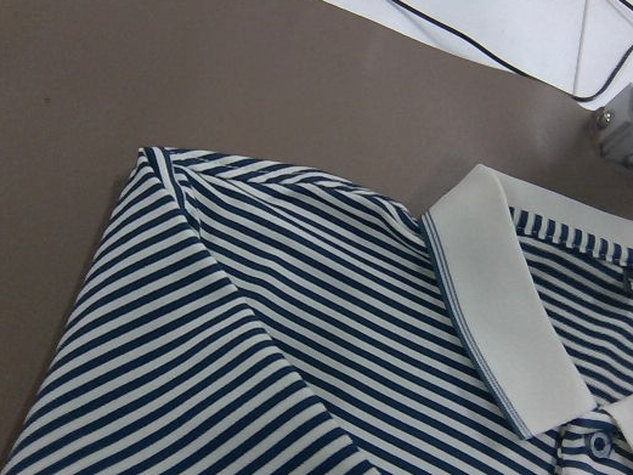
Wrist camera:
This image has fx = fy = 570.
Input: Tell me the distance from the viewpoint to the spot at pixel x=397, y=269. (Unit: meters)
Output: 0.242 meters
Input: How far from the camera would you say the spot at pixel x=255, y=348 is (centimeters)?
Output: 19.9 centimeters
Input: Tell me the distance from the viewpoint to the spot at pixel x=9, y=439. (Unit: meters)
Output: 0.183 meters
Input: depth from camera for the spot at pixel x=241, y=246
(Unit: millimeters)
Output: 231 millimeters
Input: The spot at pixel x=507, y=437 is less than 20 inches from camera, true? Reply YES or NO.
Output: YES
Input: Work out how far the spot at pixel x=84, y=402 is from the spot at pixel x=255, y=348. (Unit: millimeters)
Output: 59 millimeters
